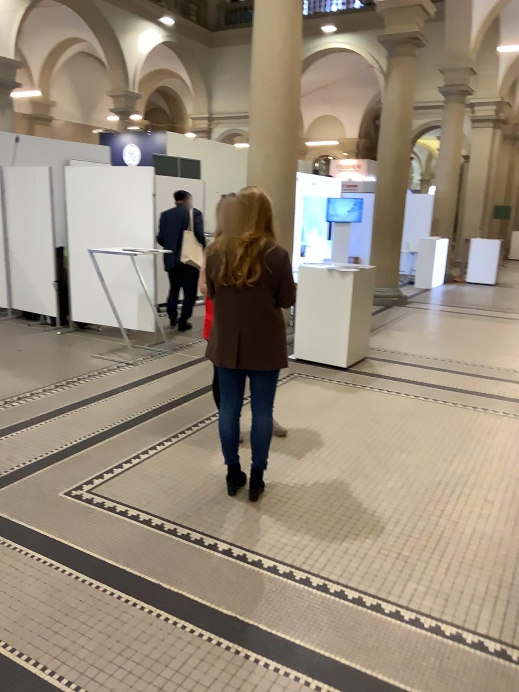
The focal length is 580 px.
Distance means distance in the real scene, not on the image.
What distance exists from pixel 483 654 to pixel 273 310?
5.61ft

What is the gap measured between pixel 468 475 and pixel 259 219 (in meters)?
2.02

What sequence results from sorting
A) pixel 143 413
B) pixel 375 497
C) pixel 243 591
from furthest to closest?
pixel 143 413
pixel 375 497
pixel 243 591

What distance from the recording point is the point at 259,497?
314 centimetres

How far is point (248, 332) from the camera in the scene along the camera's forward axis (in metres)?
2.91

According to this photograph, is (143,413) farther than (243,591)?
Yes

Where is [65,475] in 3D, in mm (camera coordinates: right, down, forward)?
(-1137, 766, 3344)

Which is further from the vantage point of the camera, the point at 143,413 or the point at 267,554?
the point at 143,413

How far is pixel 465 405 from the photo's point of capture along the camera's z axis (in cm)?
481

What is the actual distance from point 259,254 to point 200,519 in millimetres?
1366

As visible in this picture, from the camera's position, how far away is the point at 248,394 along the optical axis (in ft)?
10.1

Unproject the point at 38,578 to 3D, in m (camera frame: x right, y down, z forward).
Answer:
(-0.94, 0.99, 2.44)

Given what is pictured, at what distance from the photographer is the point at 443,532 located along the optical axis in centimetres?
289

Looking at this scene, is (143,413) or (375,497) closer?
(375,497)

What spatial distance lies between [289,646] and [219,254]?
1779mm

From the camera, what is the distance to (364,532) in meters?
2.87

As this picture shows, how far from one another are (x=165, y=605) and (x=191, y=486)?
970 mm

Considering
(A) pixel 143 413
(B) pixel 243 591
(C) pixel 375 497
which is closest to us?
(B) pixel 243 591

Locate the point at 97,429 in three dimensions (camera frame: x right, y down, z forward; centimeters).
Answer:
(-114, 60, 401)

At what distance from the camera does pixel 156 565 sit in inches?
100

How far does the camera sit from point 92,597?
234 centimetres

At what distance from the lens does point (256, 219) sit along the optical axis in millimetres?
2859

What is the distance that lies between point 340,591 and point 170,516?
960 mm
